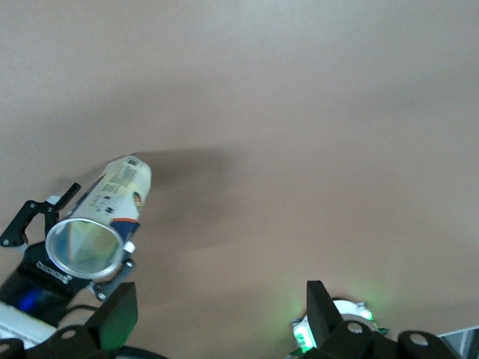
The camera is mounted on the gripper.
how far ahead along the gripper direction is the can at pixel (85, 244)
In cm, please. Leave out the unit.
18.0
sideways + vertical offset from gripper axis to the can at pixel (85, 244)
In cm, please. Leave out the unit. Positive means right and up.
[-17.4, -3.8]
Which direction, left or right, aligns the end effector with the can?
left
